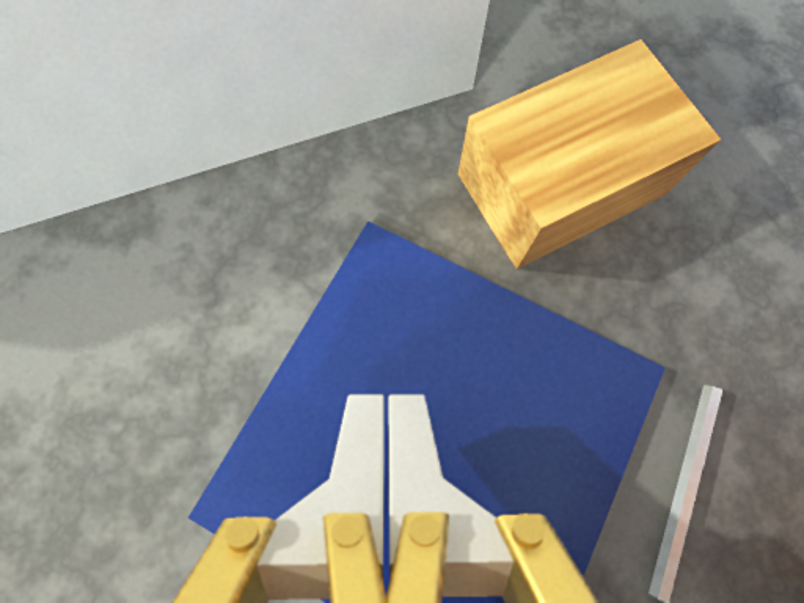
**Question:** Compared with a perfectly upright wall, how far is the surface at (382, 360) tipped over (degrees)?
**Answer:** Approx. 90 degrees

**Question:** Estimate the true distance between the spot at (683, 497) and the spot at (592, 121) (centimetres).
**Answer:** Approx. 9 centimetres

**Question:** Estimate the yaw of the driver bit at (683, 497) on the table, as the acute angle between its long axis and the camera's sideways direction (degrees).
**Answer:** Approx. 67 degrees

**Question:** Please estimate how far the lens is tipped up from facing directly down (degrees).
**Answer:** Approx. 17 degrees

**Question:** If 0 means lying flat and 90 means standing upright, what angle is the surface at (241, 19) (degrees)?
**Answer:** Approx. 90 degrees

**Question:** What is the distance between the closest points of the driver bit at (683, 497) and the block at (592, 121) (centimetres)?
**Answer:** Approx. 5 centimetres

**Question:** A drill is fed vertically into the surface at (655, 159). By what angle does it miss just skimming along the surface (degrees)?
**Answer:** Approx. 89 degrees

